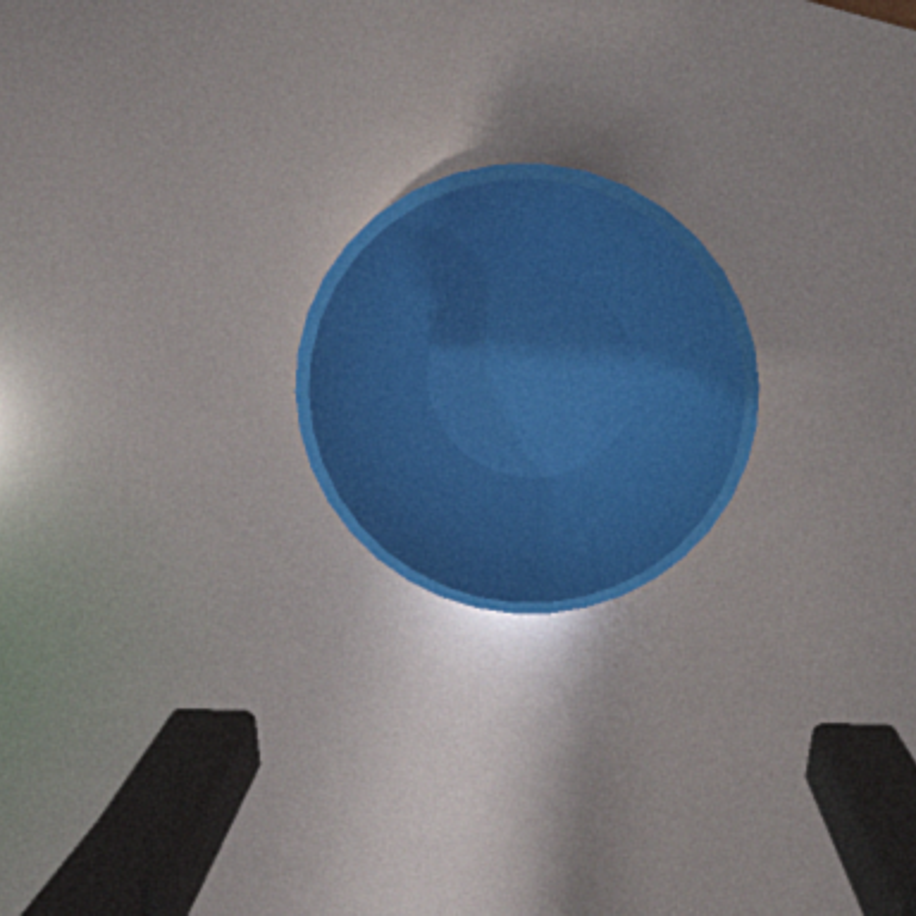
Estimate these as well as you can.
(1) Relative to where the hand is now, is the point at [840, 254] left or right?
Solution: right
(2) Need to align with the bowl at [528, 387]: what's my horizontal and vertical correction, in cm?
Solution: left: 0.4 cm; up: 0.5 cm
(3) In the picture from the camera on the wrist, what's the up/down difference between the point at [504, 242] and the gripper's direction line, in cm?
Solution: up: 4.1 cm
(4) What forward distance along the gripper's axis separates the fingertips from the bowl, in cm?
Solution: around 13.1 cm
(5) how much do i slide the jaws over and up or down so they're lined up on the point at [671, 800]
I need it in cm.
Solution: right: 3.9 cm; down: 12.6 cm
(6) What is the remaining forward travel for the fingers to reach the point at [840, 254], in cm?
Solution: around 13.4 cm
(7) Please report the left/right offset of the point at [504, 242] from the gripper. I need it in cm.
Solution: left: 0.9 cm
